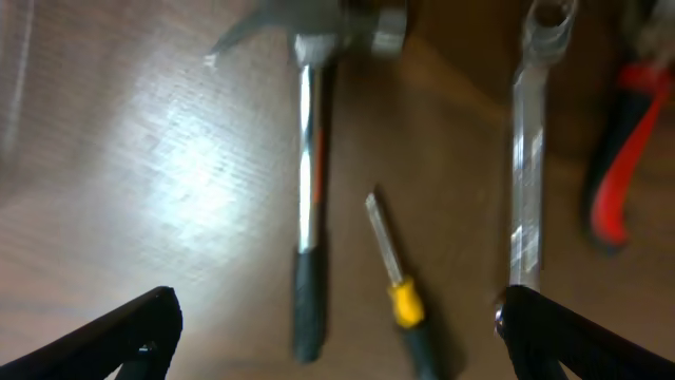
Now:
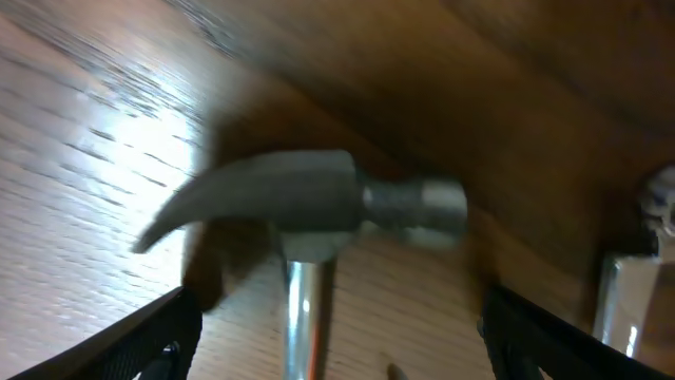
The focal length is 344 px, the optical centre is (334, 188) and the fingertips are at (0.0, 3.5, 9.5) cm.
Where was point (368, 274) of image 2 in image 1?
[357, 104]
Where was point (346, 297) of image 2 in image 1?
[342, 124]
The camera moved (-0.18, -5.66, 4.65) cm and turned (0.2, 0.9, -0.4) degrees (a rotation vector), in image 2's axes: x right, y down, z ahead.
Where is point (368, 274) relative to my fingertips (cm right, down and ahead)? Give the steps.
In image 1: (357, 104)
Lens distortion: small
Corrected for the turn = (357, 104) rotated by (-0.2, -0.9, 0.4) degrees = (352, 105)
Parallax in y = 105 - 274 = -169 px
Pixels from centre = 105 - 188 = -83 px
Depth = (focal length * move down - pixels from centre * move ahead) / parallax = (344 * (-5.66) - (-83) * 4.65) / (-169) = (-1947.04 - (-385.95)) / (-169) = -1561.09 / (-169) = 9.2 cm
Right of the camera = (x - centre x) * depth / focal length = (368 - 334) * 9.2 / 344 = 0.9 cm
Down from the camera = (y - centre y) * depth / focal length = (274 - 188) * 9.2 / 344 = 2.3 cm
Offset = (right, down, depth) - fingertips = (0.9, 2.3, 9.2) - (0.0, 3.5, 9.5) = (0.9, -1.2, -0.3) cm
Would closing now pinch that exact spot? maybe
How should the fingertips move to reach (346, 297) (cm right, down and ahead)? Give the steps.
In image 1: (342, 124)
Lens distortion: small
Corrected for the turn = (342, 124) rotated by (-0.2, -0.9, 0.4) degrees = (337, 125)
Parallax in y = 125 - 297 = -172 px
Pixels from centre = 125 - 188 = -63 px
Depth = (focal length * move down - pixels from centre * move ahead) / parallax = (344 * (-5.66) - (-63) * 4.65) / (-172) = (-1947.04 - (-292.95)) / (-172) = -1654.09 / (-172) = 9.6 cm
Right of the camera = (x - centre x) * depth / focal length = (346 - 334) * 9.6 / 344 = 0.3 cm
Down from the camera = (y - centre y) * depth / focal length = (297 - 188) * 9.6 / 344 = 3.0 cm
Offset = (right, down, depth) - fingertips = (0.3, 3.0, 9.6) - (0.0, 3.5, 9.5) = (0.3, -0.5, 0.1) cm
Would closing now pinch that exact spot? yes
